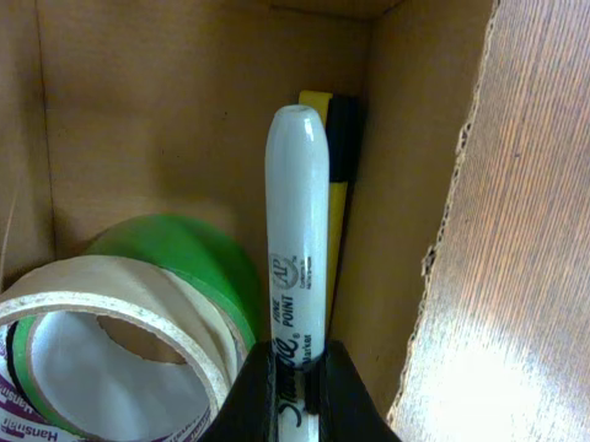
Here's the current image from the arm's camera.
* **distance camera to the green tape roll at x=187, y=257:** 15 centimetres
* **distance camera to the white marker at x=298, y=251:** 8 centimetres
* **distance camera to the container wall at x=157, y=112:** 17 centimetres
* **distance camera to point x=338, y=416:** 6 centimetres
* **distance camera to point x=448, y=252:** 20 centimetres
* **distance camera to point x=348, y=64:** 17 centimetres
